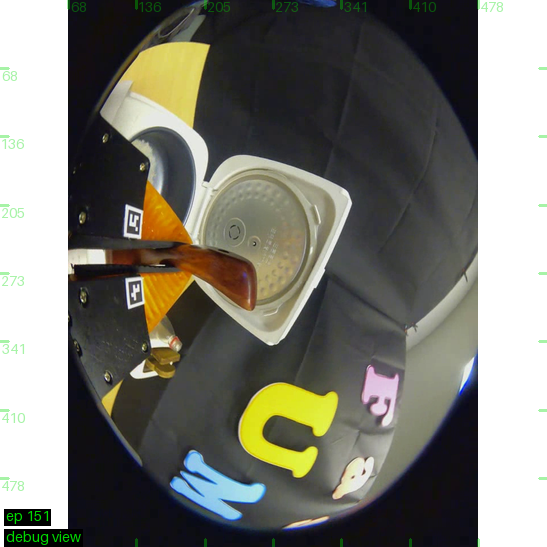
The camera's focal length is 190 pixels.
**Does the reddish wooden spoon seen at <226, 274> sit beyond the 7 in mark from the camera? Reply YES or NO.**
NO

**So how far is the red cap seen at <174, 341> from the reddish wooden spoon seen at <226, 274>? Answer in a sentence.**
The segment joining the red cap seen at <174, 341> and the reddish wooden spoon seen at <226, 274> has a length of 13.0 in.

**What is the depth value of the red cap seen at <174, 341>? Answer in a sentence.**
The depth of the red cap seen at <174, 341> is 12.3 in.

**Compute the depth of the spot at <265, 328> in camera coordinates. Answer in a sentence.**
In camera coordinates, the spot at <265, 328> has a depth of 9.9 in.

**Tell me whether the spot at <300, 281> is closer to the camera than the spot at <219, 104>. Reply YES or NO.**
YES

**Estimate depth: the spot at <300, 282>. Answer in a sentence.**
Looking through the camera, the spot at <300, 282> is about 8.6 in away.

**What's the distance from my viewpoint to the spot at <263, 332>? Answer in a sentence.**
The camera depth at the spot at <263, 332> is 9.9 in.

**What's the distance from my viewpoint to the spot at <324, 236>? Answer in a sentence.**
From the lens, the spot at <324, 236> is about 7.7 in away.

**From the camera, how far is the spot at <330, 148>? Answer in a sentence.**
The picture puts the spot at <330, 148> at a depth of 21.8 in.

